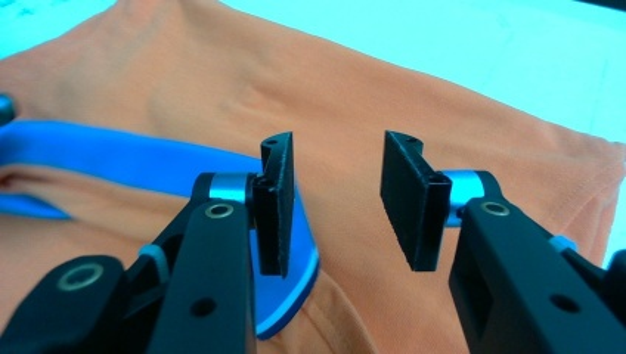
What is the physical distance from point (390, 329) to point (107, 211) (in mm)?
168

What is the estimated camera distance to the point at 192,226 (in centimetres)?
6.9

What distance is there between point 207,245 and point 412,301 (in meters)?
0.123

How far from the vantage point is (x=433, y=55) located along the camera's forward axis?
261mm

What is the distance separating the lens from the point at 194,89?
0.248 metres

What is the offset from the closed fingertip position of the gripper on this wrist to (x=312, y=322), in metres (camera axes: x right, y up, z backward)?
(-0.009, -0.062, -0.038)

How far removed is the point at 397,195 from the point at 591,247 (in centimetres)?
13.7

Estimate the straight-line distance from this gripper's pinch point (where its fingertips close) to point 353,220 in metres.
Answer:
0.070

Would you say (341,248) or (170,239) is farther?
(341,248)

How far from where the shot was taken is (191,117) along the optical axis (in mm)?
230

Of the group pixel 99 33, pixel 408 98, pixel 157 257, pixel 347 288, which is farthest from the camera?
pixel 99 33

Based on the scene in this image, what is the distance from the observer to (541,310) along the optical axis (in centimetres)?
5.0

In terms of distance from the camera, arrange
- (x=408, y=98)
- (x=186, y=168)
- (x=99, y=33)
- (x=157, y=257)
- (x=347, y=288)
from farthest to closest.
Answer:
(x=99, y=33), (x=408, y=98), (x=186, y=168), (x=347, y=288), (x=157, y=257)

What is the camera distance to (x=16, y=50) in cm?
28.9

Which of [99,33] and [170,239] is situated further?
[99,33]

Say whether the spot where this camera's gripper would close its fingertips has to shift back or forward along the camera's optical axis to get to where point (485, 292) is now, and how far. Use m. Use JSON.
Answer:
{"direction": "back", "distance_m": 0.041}

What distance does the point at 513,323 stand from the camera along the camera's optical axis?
0.175 feet

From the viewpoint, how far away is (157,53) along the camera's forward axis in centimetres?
27.7

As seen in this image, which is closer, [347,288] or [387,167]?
[387,167]

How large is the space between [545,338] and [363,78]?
22.1cm

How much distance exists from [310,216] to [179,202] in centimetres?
7.6

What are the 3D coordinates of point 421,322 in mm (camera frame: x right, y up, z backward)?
(51, -68, -149)

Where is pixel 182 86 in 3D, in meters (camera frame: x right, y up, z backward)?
(-0.102, 0.071, -0.250)

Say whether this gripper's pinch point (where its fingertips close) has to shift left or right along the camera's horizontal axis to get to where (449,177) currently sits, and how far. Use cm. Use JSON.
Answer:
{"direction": "right", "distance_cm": 2.8}

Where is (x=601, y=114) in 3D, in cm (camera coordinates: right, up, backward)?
(19.8, 4.3, -21.8)

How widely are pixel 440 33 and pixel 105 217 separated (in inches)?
11.45

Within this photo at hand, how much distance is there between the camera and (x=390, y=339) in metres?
0.145
